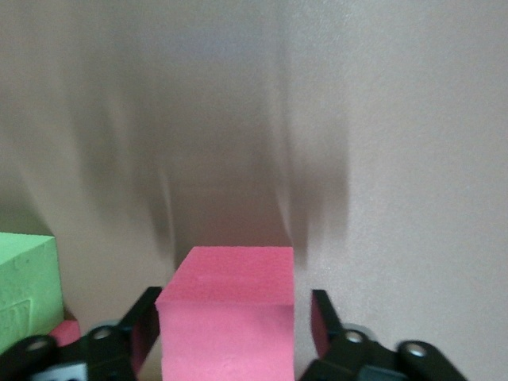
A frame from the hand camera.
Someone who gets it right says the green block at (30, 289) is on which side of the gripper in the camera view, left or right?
Left
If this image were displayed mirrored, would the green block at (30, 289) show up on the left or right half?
Right
